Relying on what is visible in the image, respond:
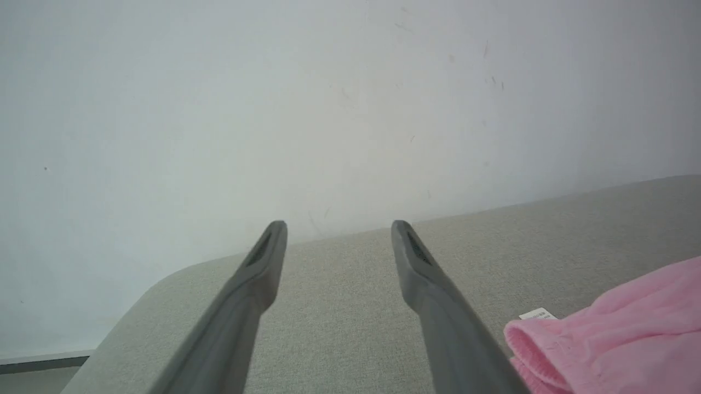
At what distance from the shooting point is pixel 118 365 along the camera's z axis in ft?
0.97

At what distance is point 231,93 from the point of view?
507 millimetres

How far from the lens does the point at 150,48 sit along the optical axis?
471 mm

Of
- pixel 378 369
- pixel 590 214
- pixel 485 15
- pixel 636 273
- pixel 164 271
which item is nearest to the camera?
pixel 378 369

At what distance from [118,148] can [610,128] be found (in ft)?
3.37

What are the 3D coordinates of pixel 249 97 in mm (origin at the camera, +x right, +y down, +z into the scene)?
(-186, -176, 511)

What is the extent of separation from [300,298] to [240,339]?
0.941 feet

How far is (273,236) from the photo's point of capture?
0.298 ft

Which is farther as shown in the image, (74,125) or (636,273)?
(74,125)

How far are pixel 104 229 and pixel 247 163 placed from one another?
0.38 metres

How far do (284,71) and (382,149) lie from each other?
0.24 meters

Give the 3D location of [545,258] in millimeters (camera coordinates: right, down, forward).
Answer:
(232, 80, 313)

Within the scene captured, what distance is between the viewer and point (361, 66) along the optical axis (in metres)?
0.50

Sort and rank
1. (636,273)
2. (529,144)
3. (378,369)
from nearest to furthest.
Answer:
(378,369) → (636,273) → (529,144)

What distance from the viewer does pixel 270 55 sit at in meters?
0.48

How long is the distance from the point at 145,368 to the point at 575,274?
0.47 meters

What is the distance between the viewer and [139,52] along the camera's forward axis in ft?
1.55

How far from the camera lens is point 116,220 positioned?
0.60 metres

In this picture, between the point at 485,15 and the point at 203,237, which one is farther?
the point at 203,237

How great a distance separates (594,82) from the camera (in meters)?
0.52

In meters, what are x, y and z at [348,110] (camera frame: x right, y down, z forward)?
(0.001, -0.156, 0.525)

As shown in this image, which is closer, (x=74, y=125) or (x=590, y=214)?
(x=590, y=214)

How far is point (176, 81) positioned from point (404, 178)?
0.48 m
